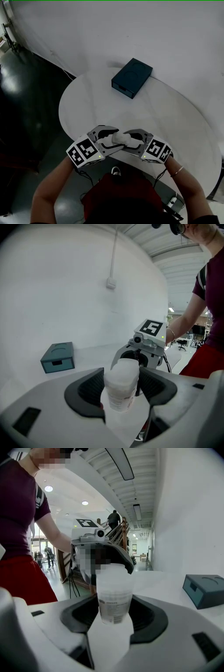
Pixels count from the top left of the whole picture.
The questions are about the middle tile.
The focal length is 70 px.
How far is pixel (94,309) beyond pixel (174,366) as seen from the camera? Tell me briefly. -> Close to 236 millimetres.
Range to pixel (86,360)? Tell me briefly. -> Close to 375 millimetres.
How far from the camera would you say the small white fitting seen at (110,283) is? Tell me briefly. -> Maybe 490 millimetres.
